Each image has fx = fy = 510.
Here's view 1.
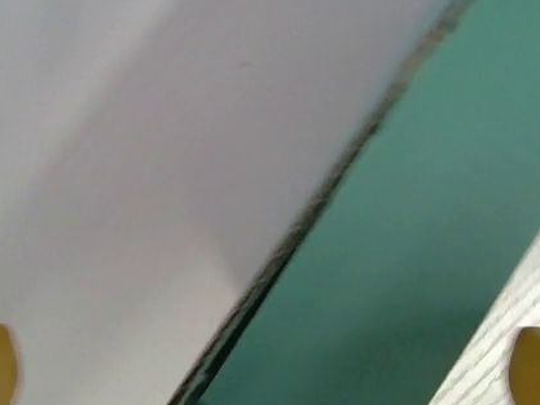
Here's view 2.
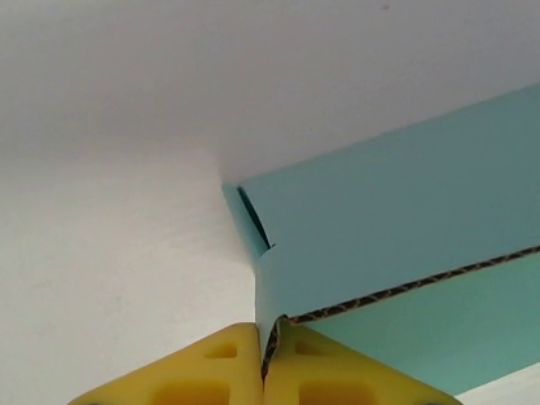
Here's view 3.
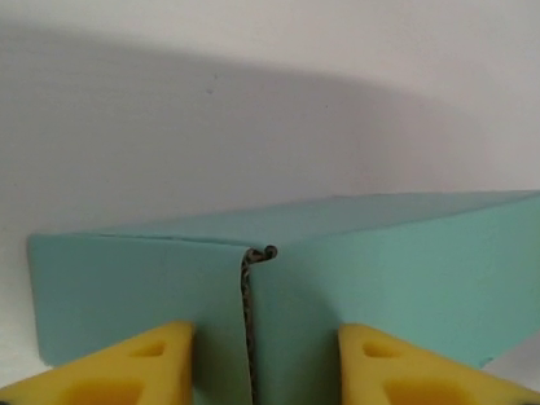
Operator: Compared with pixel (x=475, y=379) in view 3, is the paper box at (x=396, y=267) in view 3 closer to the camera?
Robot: No
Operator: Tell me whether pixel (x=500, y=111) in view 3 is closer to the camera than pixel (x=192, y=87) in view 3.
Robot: No
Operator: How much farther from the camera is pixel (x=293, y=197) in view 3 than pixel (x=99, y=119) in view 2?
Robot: 3.1 cm
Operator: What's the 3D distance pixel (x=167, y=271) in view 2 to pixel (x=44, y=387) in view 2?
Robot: About 6.7 cm
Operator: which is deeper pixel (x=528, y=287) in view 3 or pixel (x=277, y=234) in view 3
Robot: Pixel (x=528, y=287) in view 3
